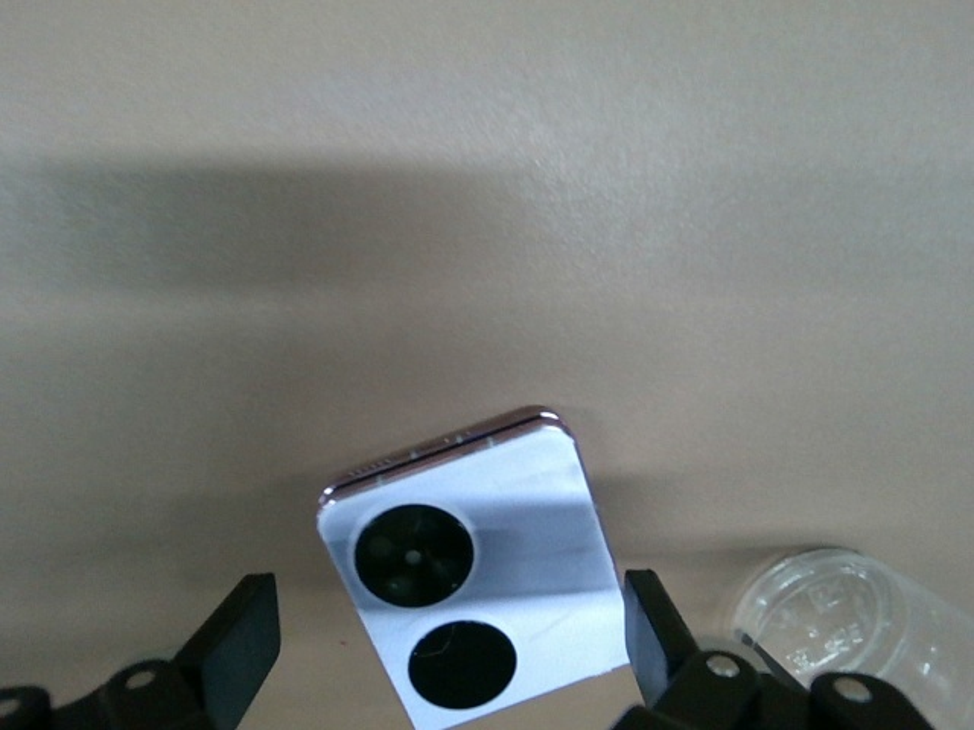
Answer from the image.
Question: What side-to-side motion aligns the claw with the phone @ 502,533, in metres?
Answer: right: 0.014

